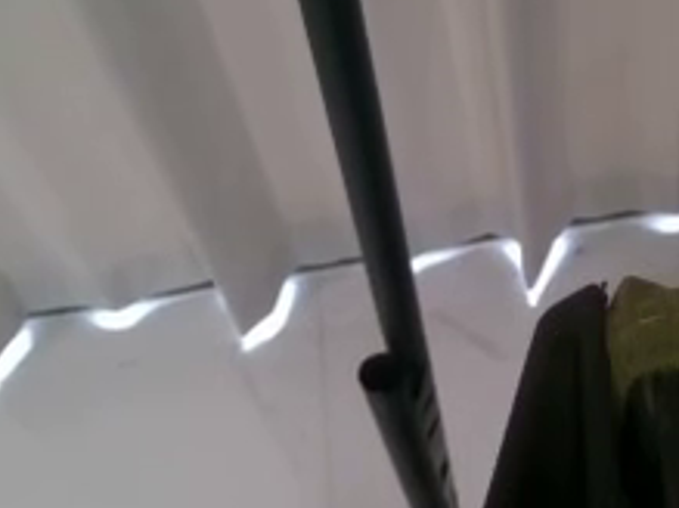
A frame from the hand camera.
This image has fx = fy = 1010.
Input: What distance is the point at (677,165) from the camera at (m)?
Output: 1.40 meters.
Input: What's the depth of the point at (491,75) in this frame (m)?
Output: 1.26 meters.
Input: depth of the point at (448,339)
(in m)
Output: 1.43 meters.
